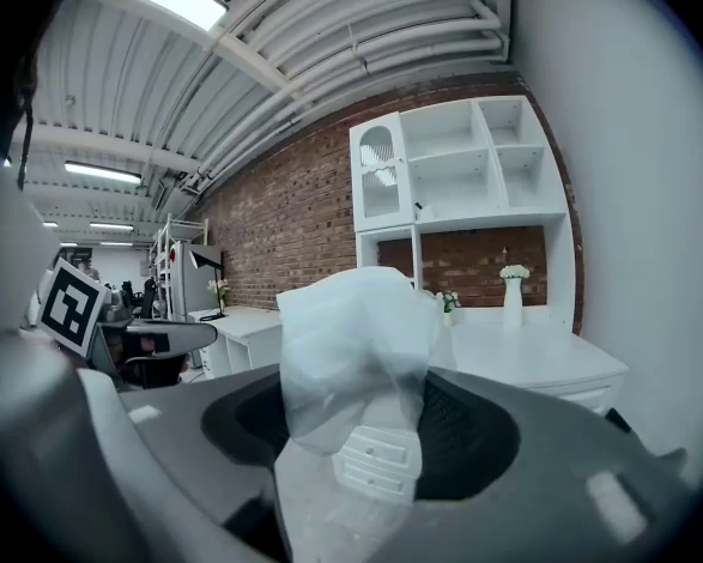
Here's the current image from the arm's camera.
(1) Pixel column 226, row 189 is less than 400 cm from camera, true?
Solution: yes
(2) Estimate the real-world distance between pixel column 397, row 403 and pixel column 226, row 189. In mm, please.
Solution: 2945 mm
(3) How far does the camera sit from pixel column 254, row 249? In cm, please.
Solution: 175.6 cm
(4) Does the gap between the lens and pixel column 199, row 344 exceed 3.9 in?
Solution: yes
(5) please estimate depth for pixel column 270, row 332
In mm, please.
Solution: 1068 mm
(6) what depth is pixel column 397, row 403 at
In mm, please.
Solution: 73 mm
